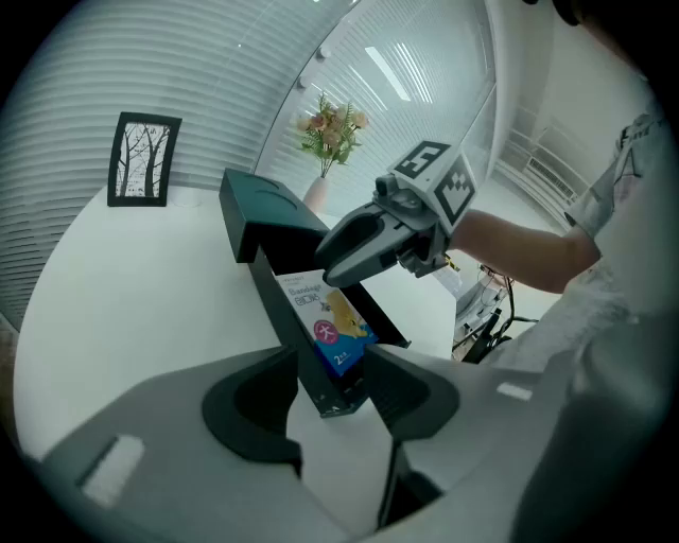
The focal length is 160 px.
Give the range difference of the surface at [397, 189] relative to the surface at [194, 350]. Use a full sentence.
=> The surface at [397, 189] is more remote from the camera than the surface at [194, 350] by 6.2cm.
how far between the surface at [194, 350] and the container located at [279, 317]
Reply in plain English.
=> Straight-line distance, the surface at [194, 350] to the container located at [279, 317]: 8.6cm.
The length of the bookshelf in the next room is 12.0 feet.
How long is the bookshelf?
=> The bookshelf is 12.0 feet long.
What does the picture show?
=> A fisheye view over a white table shows a person using a hand-held gripper near a small package in a dark open box, with a picture frame and a vase of flowers behind.
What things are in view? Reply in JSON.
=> ["white table", "dark box", "small package", "picture frame", "vase", "flowers", "window blinds", "grippers", "person's arm", "cables"]
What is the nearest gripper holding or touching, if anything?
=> Possibly the dark box's near end
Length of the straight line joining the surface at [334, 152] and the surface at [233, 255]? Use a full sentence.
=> The distance of the surface at [334, 152] from the surface at [233, 255] is about 33.2cm.
